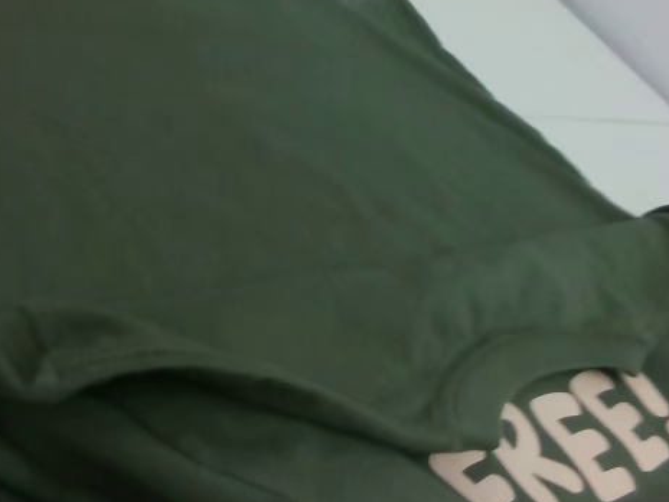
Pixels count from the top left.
sensor-to-spot at x=625, y=36 distance (m): 0.91
which farther the spot at x=340, y=67 vs the spot at x=619, y=9: spot at x=619, y=9
the spot at x=157, y=234 depth from viewpoint (m): 0.34
nearest to cam (the spot at x=258, y=97|the spot at x=578, y=75): spot at x=258, y=97
3D distance between the spot at x=340, y=67 and the spot at x=625, y=36 (m): 0.49
the spot at x=619, y=9 to the spot at x=258, y=97 straight line (m): 0.58
